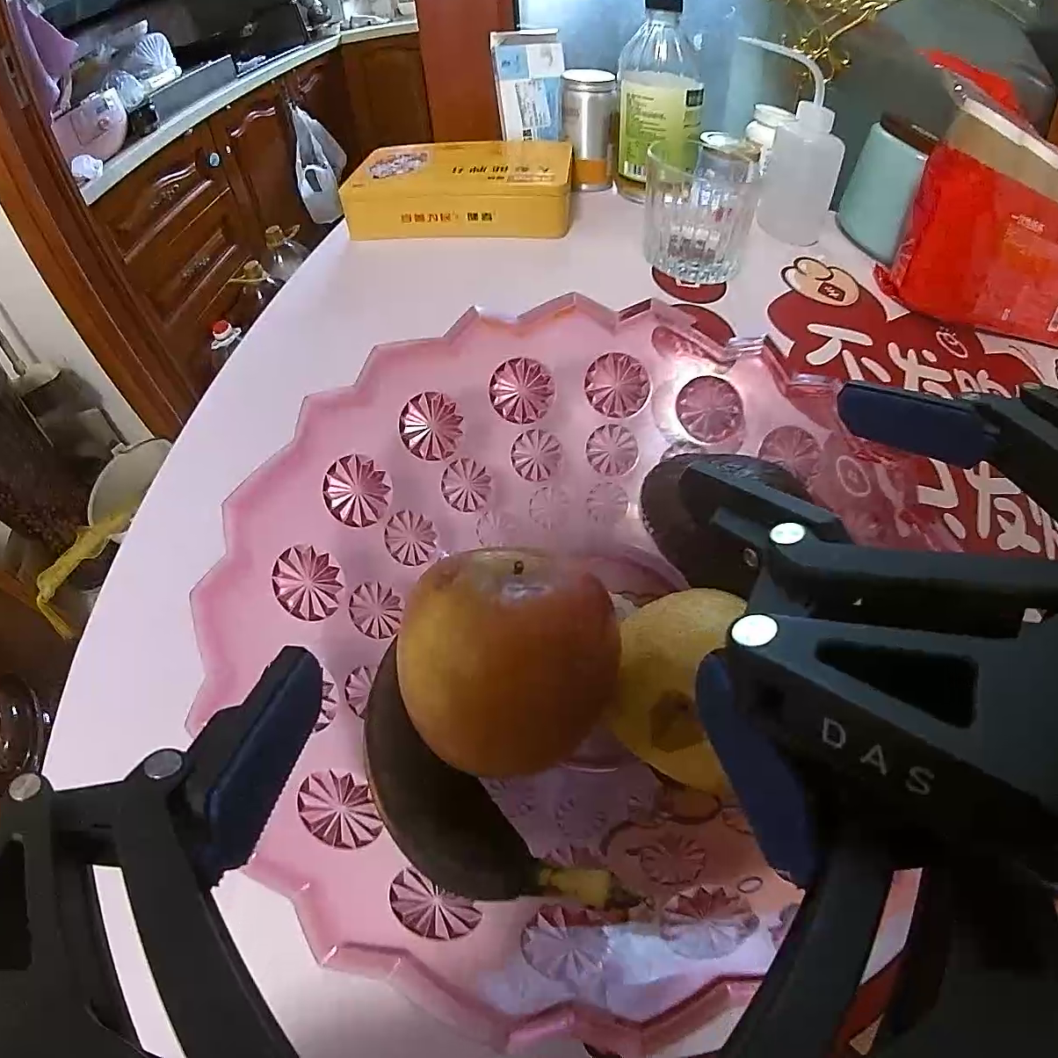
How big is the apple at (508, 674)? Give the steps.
Physical size ≈ 6.3 cm
Opposite edges: (508, 548), (508, 775)
Size in pixels = 775 − 548 = 227 px
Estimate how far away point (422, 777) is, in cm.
14.5
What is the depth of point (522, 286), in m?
0.34
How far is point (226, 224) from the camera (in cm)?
111.4
